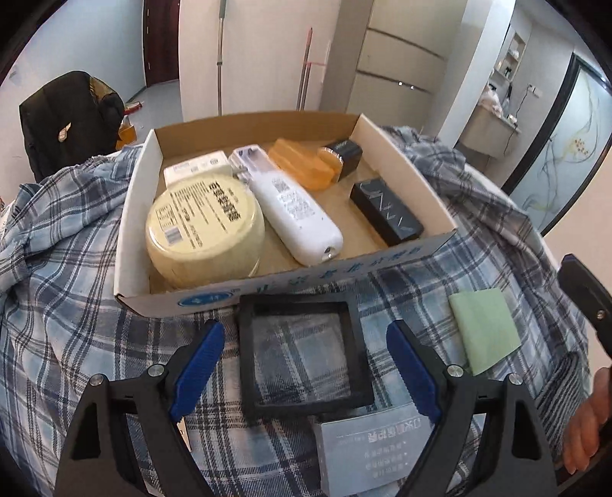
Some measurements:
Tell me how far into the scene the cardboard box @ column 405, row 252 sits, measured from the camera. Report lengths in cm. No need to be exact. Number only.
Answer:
16
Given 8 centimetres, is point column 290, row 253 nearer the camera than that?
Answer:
Nope
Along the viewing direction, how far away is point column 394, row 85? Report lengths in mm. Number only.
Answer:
916
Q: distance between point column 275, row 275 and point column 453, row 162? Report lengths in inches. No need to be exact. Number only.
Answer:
12
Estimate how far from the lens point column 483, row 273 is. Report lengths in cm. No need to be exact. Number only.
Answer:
20
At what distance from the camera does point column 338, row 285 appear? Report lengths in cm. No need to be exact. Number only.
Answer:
16
